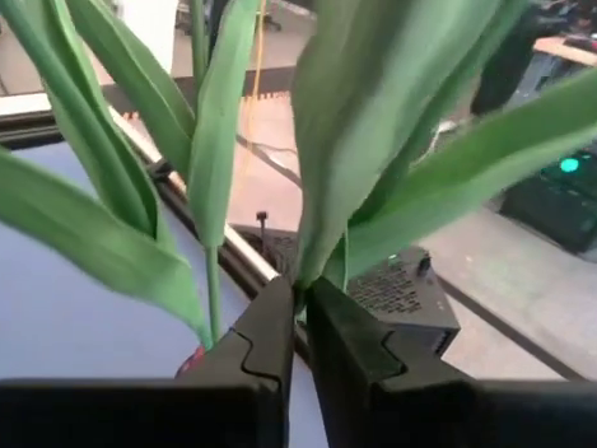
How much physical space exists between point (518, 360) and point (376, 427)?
177.4cm

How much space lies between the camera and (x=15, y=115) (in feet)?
1.757

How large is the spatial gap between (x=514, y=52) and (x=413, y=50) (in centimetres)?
294.9

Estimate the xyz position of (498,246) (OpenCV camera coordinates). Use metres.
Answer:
(1.015, 0.114, 2.201)

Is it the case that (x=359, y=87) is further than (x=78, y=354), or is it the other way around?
(x=78, y=354)

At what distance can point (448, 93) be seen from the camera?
10.0 cm

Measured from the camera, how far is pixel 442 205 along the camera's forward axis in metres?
0.114

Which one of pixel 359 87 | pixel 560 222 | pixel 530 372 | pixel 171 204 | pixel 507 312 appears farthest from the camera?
pixel 560 222

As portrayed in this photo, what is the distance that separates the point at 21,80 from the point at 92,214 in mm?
3157

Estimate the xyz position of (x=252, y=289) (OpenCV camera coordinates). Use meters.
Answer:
(-0.044, 0.061, 0.381)

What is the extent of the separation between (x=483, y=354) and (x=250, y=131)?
6.056ft

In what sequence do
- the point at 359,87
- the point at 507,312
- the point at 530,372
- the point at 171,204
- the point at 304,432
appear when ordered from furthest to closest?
the point at 507,312 > the point at 530,372 > the point at 171,204 > the point at 304,432 > the point at 359,87

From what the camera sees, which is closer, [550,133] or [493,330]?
[550,133]

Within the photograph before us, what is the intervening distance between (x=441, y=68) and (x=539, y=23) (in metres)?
2.925

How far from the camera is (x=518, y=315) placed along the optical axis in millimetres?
1798

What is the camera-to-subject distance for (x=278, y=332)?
2.89 inches

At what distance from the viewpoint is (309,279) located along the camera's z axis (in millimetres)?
109

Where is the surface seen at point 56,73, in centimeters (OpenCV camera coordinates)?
(-6.0, -3.8, 9.7)

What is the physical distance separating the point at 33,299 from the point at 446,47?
36.3cm

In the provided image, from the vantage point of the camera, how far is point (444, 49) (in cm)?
8.9

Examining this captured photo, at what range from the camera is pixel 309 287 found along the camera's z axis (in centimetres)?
10.4

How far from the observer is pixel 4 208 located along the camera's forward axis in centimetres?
8.1

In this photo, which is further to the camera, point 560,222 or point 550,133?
point 560,222
